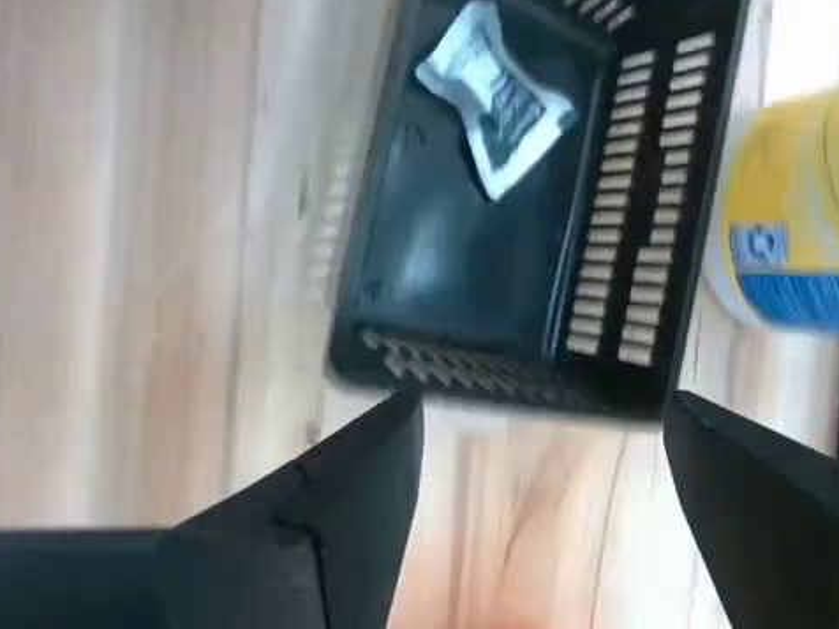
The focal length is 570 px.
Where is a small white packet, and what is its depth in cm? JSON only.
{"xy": [519, 115], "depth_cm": 20.3}
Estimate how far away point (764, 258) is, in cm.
23.1
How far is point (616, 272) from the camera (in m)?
0.21
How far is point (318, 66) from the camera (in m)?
0.17
